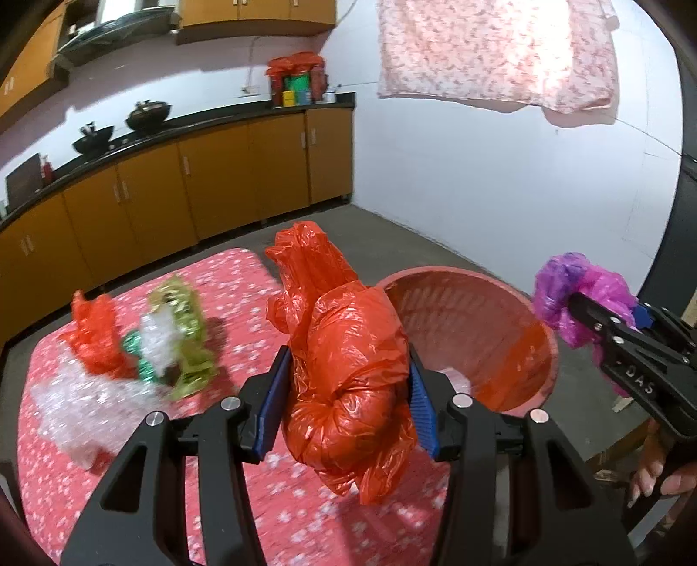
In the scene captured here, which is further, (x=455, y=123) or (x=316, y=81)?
(x=316, y=81)

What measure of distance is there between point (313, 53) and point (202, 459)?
2376 mm

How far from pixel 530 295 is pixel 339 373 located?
1345mm

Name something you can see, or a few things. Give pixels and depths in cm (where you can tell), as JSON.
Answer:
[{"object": "small red bag", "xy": [96, 335]}, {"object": "white scrap", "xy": [458, 379]}, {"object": "red flowered tablecloth", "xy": [235, 314], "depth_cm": 33.2}, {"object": "red basket", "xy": [514, 314], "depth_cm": 36.3}, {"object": "crumpled red plastic bag", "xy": [348, 370], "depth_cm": 8.6}]

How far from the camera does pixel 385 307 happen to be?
0.351 ft

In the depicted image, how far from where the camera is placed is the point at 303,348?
10.6 cm

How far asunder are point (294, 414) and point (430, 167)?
1480 millimetres

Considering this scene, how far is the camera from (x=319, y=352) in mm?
95

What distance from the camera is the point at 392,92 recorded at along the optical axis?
125.6cm

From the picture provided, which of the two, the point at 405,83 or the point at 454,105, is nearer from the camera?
the point at 454,105

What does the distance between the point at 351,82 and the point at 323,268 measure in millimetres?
1947

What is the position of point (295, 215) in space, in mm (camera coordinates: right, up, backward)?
(-377, 479, -1844)

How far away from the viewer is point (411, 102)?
1214 millimetres

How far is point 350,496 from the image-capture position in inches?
6.31

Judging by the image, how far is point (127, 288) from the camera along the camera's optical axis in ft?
3.894

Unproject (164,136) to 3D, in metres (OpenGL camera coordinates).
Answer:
(-0.966, 0.769, -1.014)

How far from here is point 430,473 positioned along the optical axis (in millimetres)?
172

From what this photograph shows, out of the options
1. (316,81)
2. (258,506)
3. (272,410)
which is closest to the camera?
(272,410)
